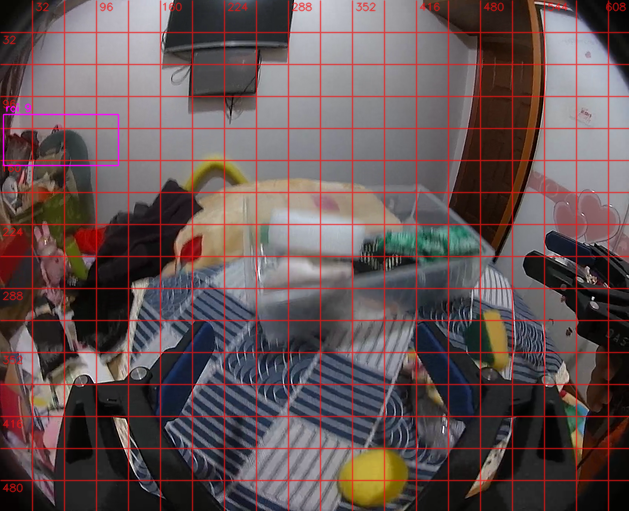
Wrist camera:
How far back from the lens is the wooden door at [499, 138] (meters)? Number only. 1.371
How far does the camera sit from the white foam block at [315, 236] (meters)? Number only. 0.183
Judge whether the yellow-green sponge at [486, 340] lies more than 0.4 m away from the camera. No.
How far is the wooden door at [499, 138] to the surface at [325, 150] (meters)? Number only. 1.469
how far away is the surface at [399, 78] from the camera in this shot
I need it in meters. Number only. 1.332
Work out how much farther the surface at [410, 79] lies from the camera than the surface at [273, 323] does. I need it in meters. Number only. 1.154
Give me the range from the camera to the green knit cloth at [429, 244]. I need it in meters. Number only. 0.227
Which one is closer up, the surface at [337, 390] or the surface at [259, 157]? surface at [337, 390]
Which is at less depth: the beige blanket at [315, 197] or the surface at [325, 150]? beige blanket at [315, 197]
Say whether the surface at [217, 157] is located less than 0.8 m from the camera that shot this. No.
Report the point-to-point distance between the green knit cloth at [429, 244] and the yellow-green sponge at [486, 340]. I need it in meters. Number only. 0.117
